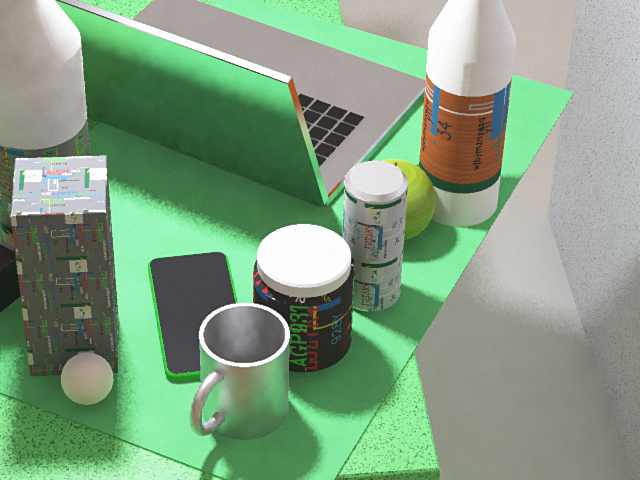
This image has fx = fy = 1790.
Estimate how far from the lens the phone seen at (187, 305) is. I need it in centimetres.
roughly 155cm

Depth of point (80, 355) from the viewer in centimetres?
roughly 146cm

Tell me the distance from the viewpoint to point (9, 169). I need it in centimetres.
roughly 150cm

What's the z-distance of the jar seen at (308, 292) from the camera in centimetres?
roughly 144cm

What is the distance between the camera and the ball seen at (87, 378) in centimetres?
roughly 145cm

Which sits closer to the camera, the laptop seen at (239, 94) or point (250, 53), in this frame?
the laptop seen at (239, 94)

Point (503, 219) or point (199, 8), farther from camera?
point (503, 219)

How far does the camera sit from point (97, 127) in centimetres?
roughly 175cm

